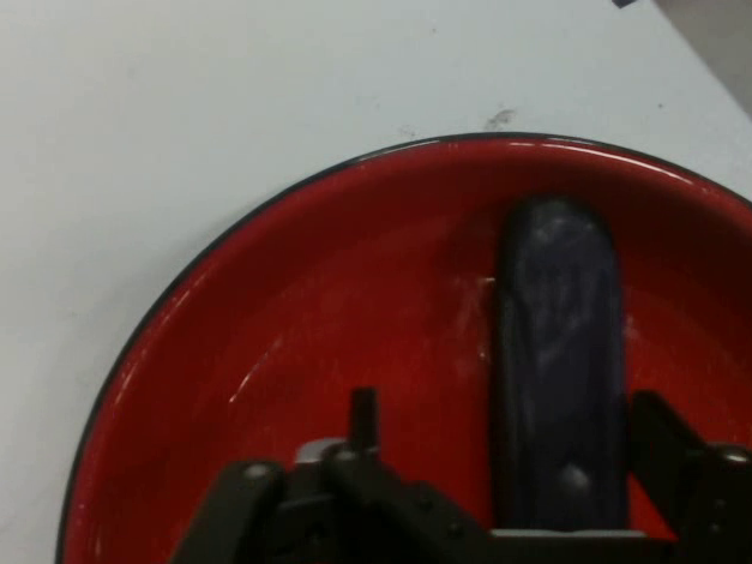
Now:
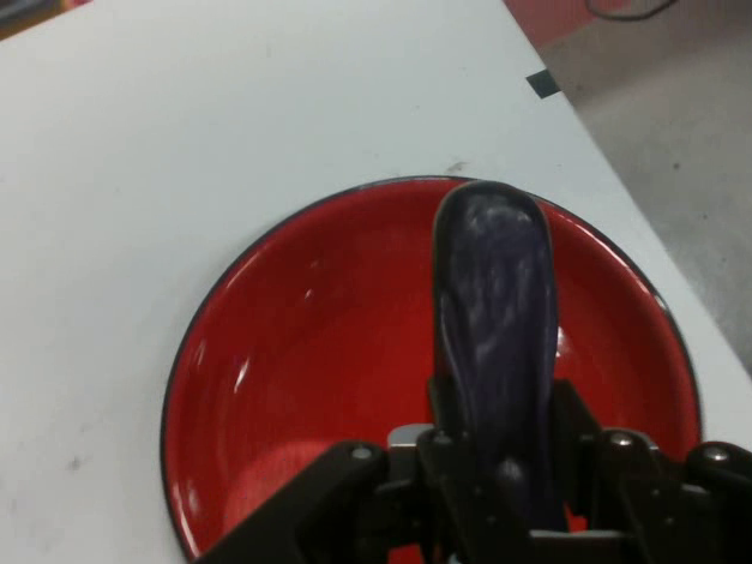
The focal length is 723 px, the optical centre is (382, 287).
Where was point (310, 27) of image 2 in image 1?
out of view
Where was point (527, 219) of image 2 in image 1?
moved
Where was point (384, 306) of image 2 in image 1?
[409, 339]
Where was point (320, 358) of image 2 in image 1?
[316, 428]
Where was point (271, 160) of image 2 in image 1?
[219, 124]
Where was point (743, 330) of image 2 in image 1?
out of view
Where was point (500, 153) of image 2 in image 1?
[566, 92]
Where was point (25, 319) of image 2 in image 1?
out of view
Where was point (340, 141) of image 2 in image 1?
[320, 89]
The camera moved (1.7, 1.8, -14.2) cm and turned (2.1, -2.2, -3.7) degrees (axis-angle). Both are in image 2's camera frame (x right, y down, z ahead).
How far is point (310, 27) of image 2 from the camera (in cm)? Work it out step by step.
Same point in image 1: out of view, so can't triangulate
Estimated depth ~ 48.2 cm
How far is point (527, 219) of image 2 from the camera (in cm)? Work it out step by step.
Same point in image 1: it moved, so can't triangulate
Estimated depth ~ 18.1 cm
